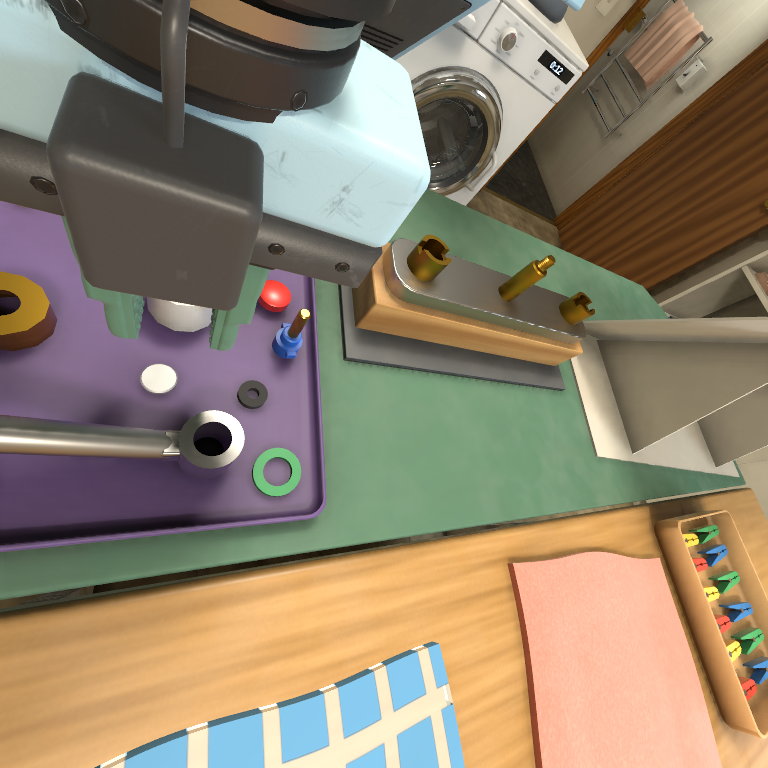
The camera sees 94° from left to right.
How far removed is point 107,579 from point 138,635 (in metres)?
0.032

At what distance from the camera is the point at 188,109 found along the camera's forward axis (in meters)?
0.067

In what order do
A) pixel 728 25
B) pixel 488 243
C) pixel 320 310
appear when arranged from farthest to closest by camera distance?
pixel 728 25 > pixel 488 243 > pixel 320 310

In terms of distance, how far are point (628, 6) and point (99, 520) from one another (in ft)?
8.026

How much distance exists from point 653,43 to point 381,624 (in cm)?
342.0

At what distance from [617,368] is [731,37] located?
2.851 m

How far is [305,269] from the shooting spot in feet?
0.368

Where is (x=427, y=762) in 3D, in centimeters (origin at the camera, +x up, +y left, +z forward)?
(-22.6, -2.6, 21.2)

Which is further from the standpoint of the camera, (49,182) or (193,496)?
(193,496)

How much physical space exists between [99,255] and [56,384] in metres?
0.176

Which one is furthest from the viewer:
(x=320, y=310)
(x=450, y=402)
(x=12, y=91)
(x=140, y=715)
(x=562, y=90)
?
(x=562, y=90)

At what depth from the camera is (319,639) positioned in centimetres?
21.4

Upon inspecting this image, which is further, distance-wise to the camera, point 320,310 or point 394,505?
point 320,310

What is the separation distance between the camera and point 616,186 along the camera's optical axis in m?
2.311

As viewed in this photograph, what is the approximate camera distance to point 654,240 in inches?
80.45

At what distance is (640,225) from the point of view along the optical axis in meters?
2.129

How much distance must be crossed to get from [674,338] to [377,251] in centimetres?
50.5

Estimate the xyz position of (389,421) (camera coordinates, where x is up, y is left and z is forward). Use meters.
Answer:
(-0.032, -0.005, 0.299)

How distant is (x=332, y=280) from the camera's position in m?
0.119

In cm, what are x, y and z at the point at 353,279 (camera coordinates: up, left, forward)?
(3.5, 1.0, 11.9)

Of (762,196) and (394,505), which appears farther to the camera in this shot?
(762,196)

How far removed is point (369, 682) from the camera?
0.697ft

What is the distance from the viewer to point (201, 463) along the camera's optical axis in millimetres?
184
